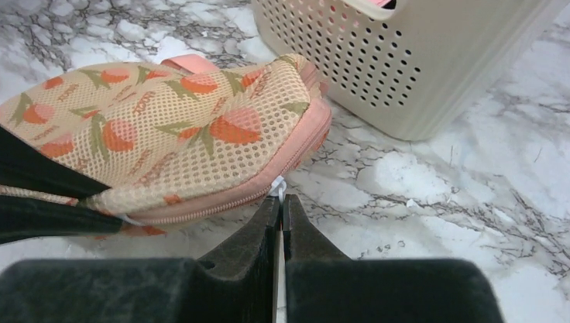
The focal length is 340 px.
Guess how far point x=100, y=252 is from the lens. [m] 0.276m.
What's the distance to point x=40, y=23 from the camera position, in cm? 38.4cm.
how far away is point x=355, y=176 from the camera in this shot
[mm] 299mm.
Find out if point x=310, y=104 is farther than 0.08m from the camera Yes.
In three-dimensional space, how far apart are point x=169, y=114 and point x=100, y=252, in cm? 15.5cm.
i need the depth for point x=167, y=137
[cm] 18.4cm.
